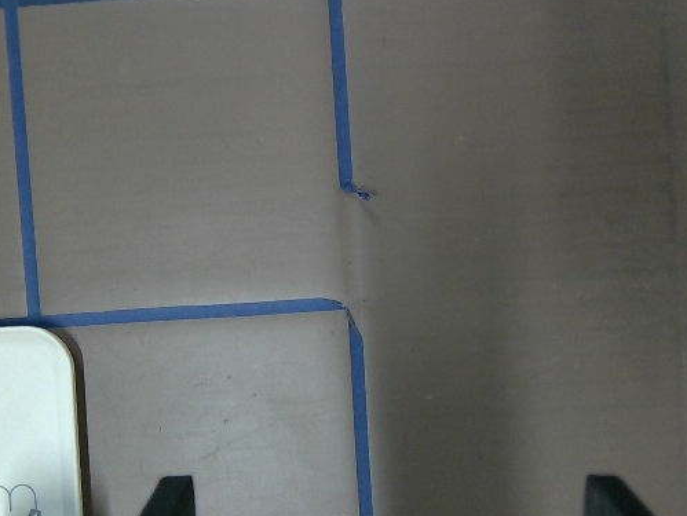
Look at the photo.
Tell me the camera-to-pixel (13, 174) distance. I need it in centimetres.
47.9
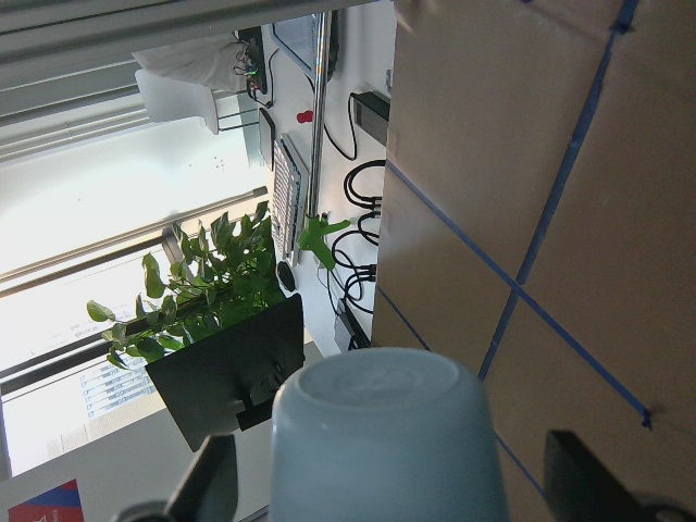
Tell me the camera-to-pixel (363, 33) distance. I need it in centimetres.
71.0
